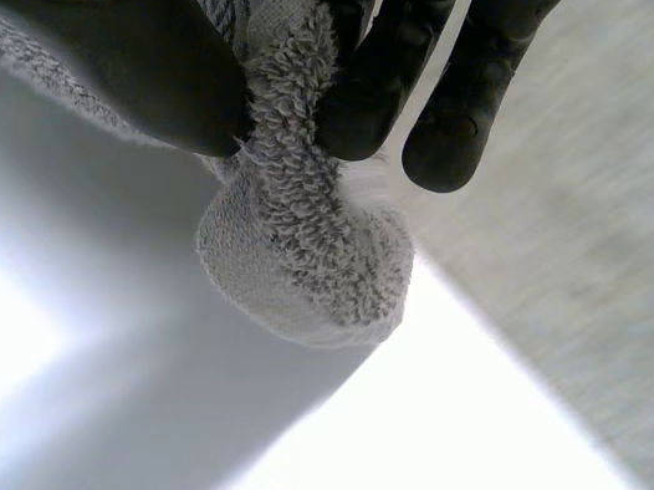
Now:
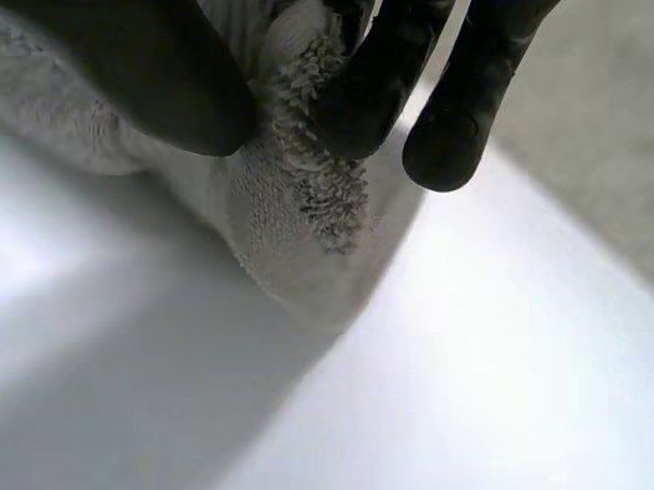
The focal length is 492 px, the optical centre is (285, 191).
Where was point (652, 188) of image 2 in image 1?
[586, 332]
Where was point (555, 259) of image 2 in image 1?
[484, 412]
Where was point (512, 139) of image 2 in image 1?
[455, 268]
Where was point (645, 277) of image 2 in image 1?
[582, 422]
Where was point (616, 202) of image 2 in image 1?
[553, 342]
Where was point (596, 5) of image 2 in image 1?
[533, 151]
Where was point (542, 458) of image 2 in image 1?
out of view
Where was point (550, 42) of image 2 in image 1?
[491, 180]
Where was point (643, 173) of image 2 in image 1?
[578, 316]
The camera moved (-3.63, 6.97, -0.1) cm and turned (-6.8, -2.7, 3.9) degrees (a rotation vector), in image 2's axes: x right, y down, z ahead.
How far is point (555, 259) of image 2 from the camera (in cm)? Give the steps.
Match in image 1: (484, 412)
Lens distortion: small
With the camera's turn undone = (484, 412) rotated by (6.8, 2.7, -3.9) degrees = (515, 335)
Disparity in y = 335 - 259 = 76 px
Pixels from centre = 335 - 191 = 144 px
Depth = (focal length * move down - pixels from centre * move ahead) / disparity = (492 * 6.97 - 144 * (-0.1)) / 76 = (3429.24 - (-14.4)) / 76 = 3443.64 / 76 = 45.3 cm
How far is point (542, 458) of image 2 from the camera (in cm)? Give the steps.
Match in image 1: out of view, so can't triangulate
Estimated depth ≈ 24.8 cm
